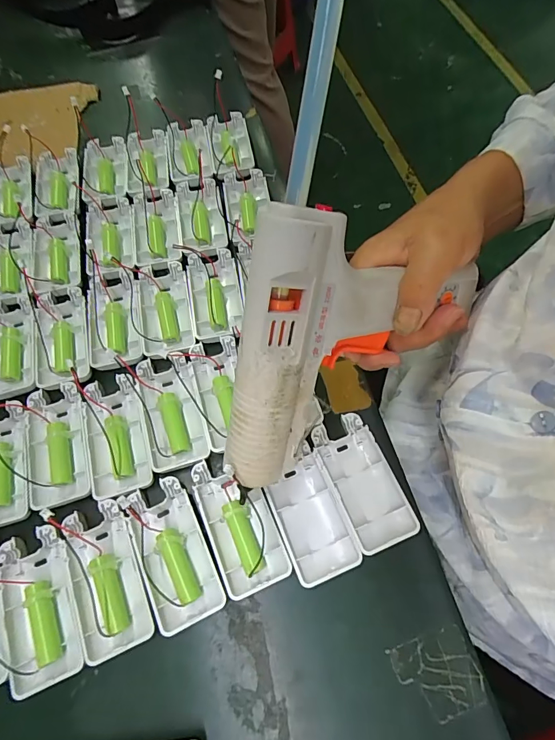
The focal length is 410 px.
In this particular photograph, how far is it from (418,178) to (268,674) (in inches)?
61.54

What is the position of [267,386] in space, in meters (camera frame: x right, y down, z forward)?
(-0.006, 0.009, 0.232)

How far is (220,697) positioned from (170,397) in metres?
0.20

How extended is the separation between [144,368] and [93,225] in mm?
172

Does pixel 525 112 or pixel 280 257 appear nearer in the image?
pixel 280 257

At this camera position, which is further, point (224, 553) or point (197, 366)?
point (197, 366)

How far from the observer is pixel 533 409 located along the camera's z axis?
0.24m

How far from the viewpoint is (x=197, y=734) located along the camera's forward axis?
250 mm

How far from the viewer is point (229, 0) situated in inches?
30.63

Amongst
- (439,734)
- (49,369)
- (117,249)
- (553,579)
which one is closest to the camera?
(553,579)

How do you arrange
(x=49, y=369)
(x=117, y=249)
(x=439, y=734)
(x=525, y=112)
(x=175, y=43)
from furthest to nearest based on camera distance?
(x=175, y=43)
(x=117, y=249)
(x=49, y=369)
(x=525, y=112)
(x=439, y=734)

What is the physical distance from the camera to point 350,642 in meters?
0.27

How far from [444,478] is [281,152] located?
41.87 inches

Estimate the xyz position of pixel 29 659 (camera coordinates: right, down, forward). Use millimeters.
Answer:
(-158, 184, 259)

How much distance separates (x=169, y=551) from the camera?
279 millimetres

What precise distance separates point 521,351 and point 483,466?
0.230 ft

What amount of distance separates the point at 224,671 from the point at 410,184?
1.53 meters

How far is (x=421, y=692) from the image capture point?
254mm

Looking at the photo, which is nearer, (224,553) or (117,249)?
(224,553)

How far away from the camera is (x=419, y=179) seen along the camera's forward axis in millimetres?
1453

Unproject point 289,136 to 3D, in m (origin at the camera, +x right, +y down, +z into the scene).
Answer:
(0.031, -0.629, 1.094)

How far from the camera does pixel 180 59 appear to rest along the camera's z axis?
0.52m

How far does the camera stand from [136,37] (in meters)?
0.51
